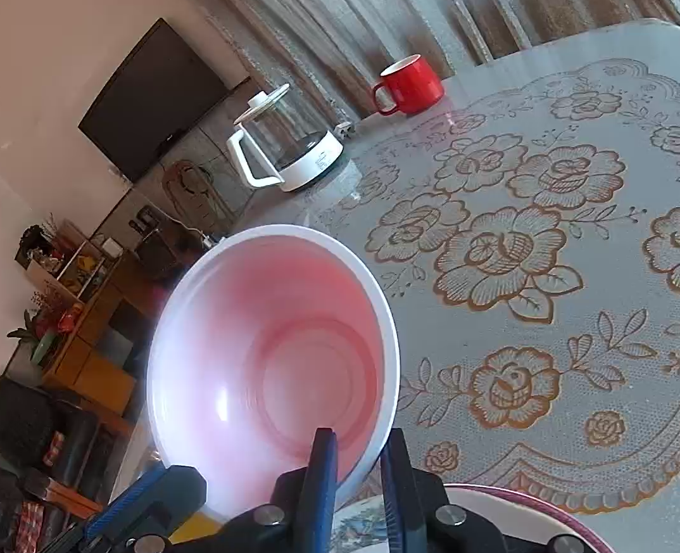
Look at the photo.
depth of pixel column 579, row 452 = 0.149 meters
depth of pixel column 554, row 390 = 0.181 meters
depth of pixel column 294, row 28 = 1.560 meters
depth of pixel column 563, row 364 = 0.188 meters
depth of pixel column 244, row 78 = 1.788 meters
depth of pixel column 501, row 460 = 0.175 meters
